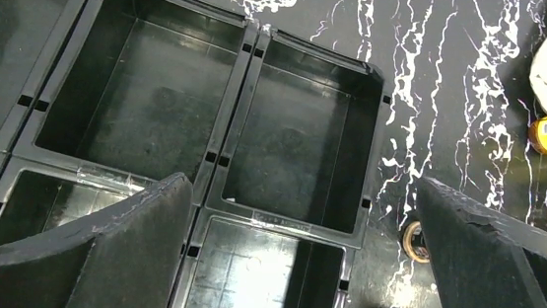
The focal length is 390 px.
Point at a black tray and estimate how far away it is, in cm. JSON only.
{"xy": [139, 95], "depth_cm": 34.0}
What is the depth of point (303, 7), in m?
0.41
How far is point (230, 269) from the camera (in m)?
0.34
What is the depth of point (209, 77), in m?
0.36
